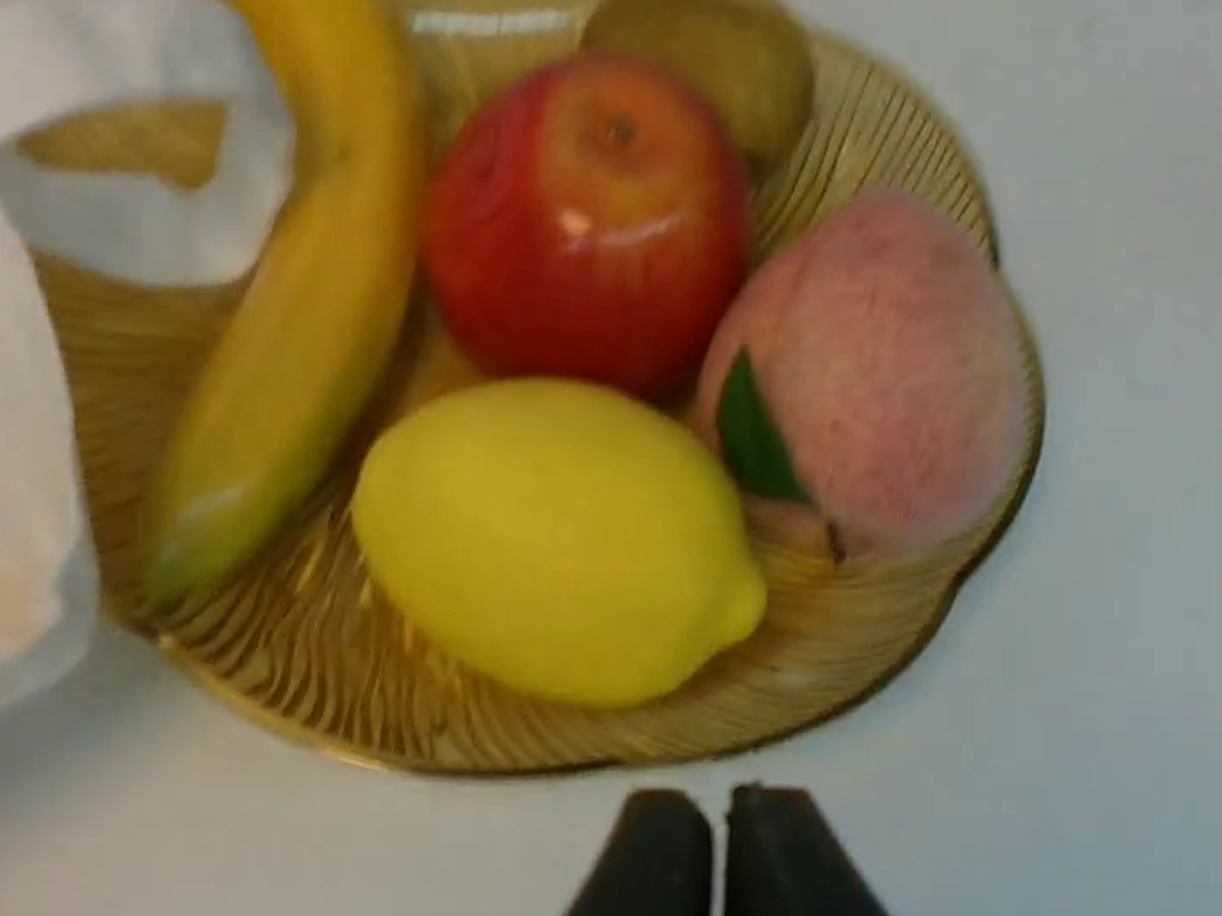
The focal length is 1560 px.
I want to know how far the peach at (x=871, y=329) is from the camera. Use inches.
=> The peach at (x=871, y=329) sits about 12.3 in away.
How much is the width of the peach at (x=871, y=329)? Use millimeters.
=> My estimate is 59 mm.
